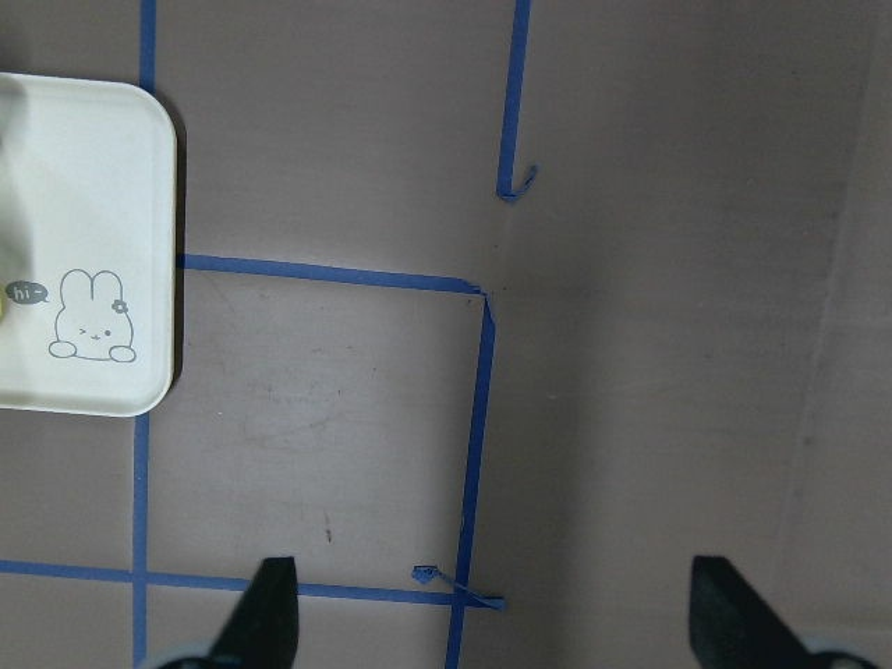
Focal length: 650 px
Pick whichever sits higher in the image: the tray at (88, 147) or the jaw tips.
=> In the image, the tray at (88, 147) appears higher than the jaw tips.
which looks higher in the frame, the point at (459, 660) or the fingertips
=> In the frame, the fingertips appear higher than the point at (459, 660).
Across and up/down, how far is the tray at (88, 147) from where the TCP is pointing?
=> Shift it 253 mm to the left and 152 mm up.
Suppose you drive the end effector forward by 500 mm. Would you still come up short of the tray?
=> No
